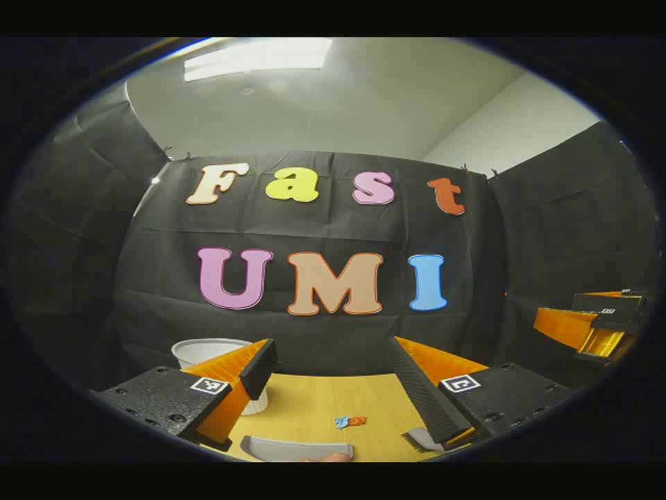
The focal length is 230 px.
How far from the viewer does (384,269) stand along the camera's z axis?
670 millimetres

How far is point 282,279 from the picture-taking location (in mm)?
640

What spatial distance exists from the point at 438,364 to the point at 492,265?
31.75 inches

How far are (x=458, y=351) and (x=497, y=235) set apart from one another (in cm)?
52.8

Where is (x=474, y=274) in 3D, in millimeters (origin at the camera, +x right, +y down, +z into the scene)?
(510, 98, 677)

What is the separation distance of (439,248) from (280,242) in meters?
0.53

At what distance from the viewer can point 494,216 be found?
2.360 ft

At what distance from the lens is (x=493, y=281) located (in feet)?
2.18

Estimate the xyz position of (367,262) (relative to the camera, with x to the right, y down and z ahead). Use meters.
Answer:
(0.103, 0.044, 0.658)

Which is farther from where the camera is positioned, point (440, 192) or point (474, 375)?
point (440, 192)

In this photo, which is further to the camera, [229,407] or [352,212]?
[352,212]

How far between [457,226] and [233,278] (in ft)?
2.62

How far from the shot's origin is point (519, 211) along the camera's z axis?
63.0cm

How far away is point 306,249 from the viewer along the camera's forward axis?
66.1 cm

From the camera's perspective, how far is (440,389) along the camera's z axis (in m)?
0.06

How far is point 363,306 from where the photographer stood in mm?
638

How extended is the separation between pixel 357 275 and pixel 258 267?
0.976 ft

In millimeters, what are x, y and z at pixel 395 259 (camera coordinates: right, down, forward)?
(196, 33, 679)

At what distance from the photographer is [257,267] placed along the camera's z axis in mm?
634

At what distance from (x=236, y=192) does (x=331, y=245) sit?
0.38m
